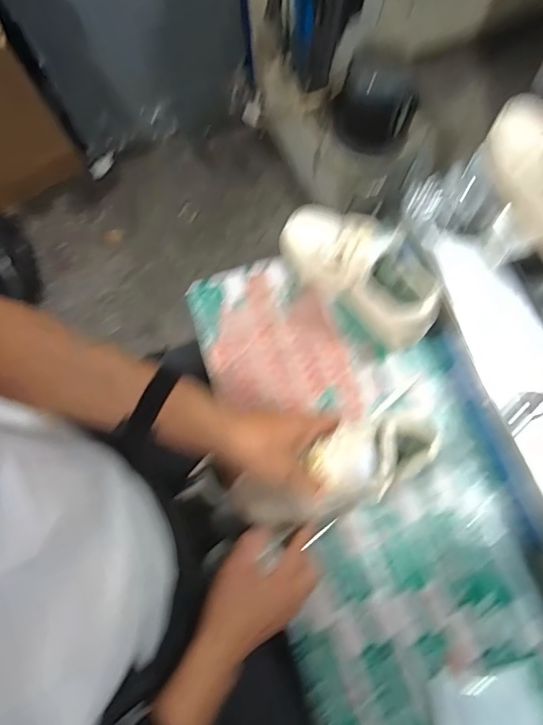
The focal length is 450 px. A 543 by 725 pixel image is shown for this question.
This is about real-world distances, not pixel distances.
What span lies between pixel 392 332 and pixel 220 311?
24.7 cm

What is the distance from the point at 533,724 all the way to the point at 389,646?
0.171m

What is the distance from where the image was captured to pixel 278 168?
1.502 metres

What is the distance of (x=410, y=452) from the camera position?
0.497 meters

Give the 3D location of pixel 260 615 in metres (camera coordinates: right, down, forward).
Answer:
(-0.010, 0.250, 0.454)

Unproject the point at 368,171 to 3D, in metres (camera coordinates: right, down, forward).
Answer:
(0.274, -0.538, 1.251)

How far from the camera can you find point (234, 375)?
63.5cm

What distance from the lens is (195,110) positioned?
1.568 metres

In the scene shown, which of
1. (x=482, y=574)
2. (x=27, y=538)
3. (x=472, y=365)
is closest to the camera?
(x=27, y=538)

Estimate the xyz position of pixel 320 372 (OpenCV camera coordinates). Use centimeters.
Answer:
(7.1, 1.4, 63.1)

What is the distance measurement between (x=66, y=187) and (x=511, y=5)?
184.0cm

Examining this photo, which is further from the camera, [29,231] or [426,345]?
[29,231]

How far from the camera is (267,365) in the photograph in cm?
63.6

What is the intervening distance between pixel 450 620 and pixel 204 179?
1446mm

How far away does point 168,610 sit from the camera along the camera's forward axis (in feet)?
1.622

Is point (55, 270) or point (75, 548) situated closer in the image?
point (75, 548)

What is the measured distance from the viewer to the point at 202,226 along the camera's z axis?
151.4 cm

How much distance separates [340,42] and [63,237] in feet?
3.421

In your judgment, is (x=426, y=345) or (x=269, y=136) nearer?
(x=426, y=345)

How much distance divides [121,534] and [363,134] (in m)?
1.163

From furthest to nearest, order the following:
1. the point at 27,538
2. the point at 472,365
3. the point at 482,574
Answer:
the point at 472,365, the point at 482,574, the point at 27,538

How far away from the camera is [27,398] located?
1.363ft

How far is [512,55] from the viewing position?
151.5cm
